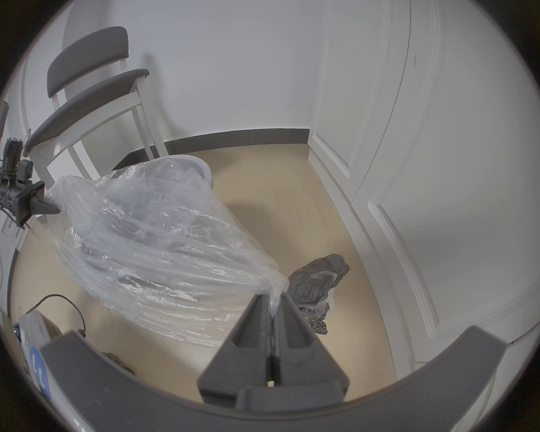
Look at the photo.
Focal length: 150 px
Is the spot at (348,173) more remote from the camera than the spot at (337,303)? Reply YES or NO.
YES.
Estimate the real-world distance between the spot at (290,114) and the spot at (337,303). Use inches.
Around 34in.
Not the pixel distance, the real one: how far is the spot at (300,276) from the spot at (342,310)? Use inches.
It comes to 7in.
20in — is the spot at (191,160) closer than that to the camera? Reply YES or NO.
YES.
